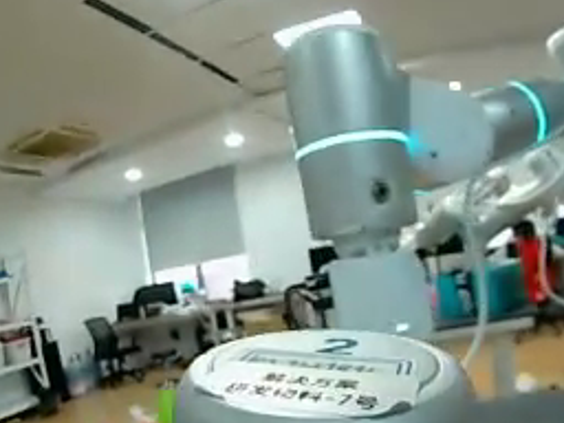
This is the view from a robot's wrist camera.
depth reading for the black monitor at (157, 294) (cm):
551
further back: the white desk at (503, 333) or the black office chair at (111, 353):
black office chair
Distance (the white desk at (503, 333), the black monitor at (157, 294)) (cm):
492
